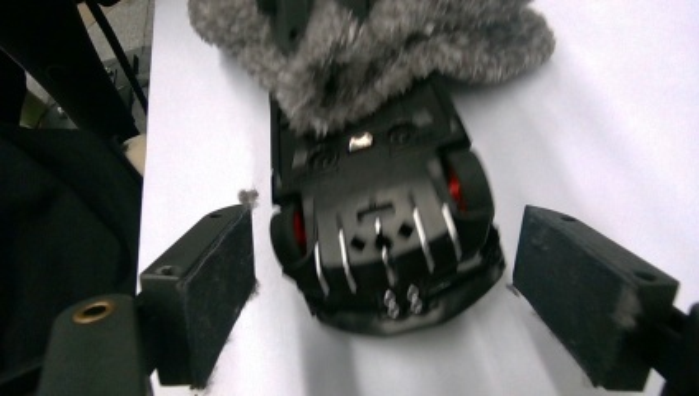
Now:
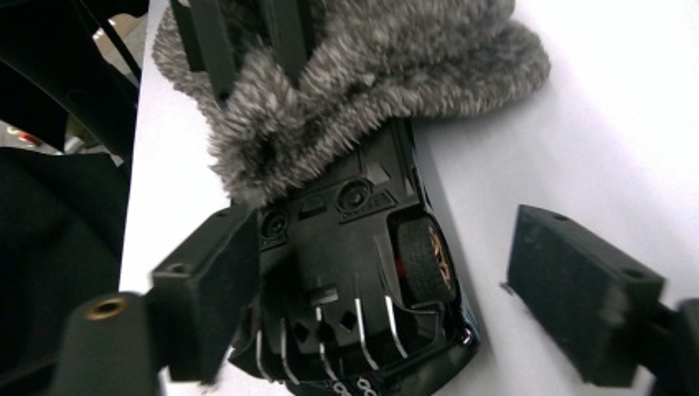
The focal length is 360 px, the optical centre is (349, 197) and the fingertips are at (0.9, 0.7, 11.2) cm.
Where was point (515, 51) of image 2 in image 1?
[526, 29]
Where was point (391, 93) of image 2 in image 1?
[442, 47]
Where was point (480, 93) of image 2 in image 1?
[502, 61]
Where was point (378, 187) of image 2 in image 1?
[421, 127]
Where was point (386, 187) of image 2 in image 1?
[431, 128]
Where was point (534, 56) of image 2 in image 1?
[543, 33]
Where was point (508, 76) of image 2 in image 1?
[523, 48]
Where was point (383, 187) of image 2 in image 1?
[427, 128]
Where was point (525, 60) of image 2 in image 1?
[536, 35]
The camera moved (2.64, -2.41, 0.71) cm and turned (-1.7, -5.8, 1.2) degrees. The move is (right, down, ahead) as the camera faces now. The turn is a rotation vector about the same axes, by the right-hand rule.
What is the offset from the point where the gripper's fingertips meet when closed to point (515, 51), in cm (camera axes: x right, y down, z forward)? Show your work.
Match in image 1: (526, 29)
Lens distortion: small
With the camera's turn undone = (526, 29) rotated by (1.7, 5.8, -1.2) degrees = (573, 1)
Parallax in x = 573 − 515 = 58 px
Pixels from centre = 573 − 349 = 224 px
Depth = (focal length × move right − pixels from centre × move ahead) ÷ parallax = (360 × 2.64 − 224 × 0.71) ÷ 58 = (950.4 − 159.04) ÷ 58 = 791.36 ÷ 58 = 13.6 cm
Right of the camera = (x − centre x) × depth ÷ focal length = (515 − 349) × 13.6 ÷ 360 = 6.3 cm
Down from the camera = (y − centre y) × depth ÷ focal length = (51 − 197) × 13.6 ÷ 360 = -5.5 cm
From the fingertips = (right, down, depth) − fingertips = (6.3, -5.5, 13.6) − (0.9, 0.7, 11.2) = (5.4, -6.2, 2.4) cm
If I closed now, would that point be between the fingertips? no
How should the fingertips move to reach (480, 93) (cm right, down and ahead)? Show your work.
Match in image 1: (502, 61)
Lens distortion: small
With the camera's turn undone = (502, 61) rotated by (1.7, 5.8, -1.2) degrees = (546, 38)
Parallax in x = 546 − 480 = 66 px
Pixels from centre = 546 − 349 = 197 px
Depth = (focal length × move right − pixels from centre × move ahead) ÷ parallax = (360 × 2.64 − 197 × 0.71) ÷ 66 = (950.4 − 139.87) ÷ 66 = 810.53 ÷ 66 = 12.3 cm
Right of the camera = (x − centre x) × depth ÷ focal length = (480 − 349) × 12.3 ÷ 360 = 4.5 cm
Down from the camera = (y − centre y) × depth ÷ focal length = (93 − 197) × 12.3 ÷ 360 = -3.6 cm
From the fingertips = (right, down, depth) − fingertips = (4.5, -3.6, 12.3) − (0.9, 0.7, 11.2) = (3.6, -4.3, 1.1) cm
If I closed now, would that point be between the fingertips? no
